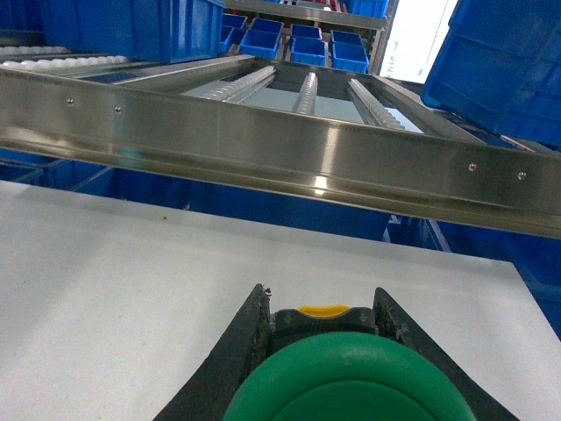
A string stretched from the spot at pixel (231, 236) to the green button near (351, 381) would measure 43 centimeters.
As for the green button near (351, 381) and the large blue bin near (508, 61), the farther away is the large blue bin.
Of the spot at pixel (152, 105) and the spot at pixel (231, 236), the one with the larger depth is the spot at pixel (231, 236).
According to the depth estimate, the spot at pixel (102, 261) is 42 centimeters from the camera.
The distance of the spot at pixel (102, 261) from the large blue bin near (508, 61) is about 55 centimeters.
